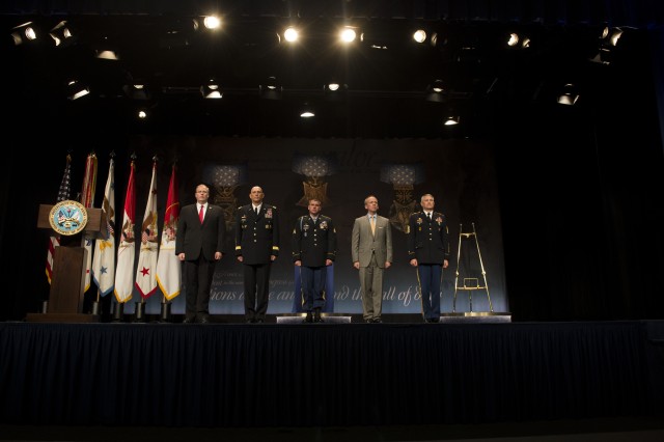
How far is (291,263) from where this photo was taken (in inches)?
331

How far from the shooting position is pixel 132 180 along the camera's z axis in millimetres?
7449

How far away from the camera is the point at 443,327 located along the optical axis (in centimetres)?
396

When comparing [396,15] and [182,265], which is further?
[182,265]

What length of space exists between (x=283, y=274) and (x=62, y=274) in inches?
169

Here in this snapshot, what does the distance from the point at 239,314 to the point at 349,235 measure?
2.18 metres

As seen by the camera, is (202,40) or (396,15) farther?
(202,40)

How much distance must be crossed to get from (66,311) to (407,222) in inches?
218

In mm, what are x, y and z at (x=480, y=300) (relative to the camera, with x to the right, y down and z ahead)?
(2461, 1312, 8422)

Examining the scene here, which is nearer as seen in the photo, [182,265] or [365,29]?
[365,29]

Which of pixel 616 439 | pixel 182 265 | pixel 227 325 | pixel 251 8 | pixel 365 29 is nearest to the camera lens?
pixel 616 439

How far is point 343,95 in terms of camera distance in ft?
24.0

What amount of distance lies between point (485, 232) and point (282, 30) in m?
4.77

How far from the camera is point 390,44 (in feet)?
20.8

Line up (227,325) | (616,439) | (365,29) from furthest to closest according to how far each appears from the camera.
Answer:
(365,29), (227,325), (616,439)

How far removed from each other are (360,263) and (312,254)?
1.77ft

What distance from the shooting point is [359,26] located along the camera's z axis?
19.5 ft

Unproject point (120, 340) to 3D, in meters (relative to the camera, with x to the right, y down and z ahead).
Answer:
(-1.59, 0.90, 3.83)

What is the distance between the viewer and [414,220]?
219 inches

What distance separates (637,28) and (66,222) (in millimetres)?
5670

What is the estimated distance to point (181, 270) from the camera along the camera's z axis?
7.45 m

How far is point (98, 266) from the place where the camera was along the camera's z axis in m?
6.95

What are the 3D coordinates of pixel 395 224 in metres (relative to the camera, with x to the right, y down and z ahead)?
(1.07, 0.06, 8.54)
